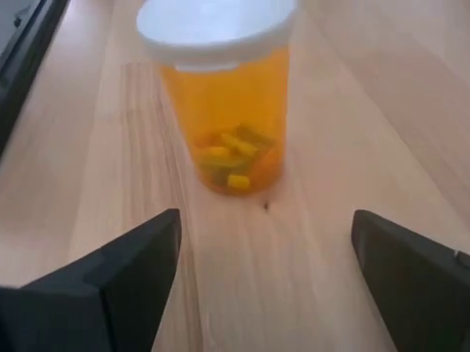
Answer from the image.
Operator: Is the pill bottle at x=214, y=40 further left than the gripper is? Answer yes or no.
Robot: Yes.
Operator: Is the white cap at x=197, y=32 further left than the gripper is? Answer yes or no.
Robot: Yes.
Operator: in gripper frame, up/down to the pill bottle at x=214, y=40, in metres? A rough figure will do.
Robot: 0.06 up
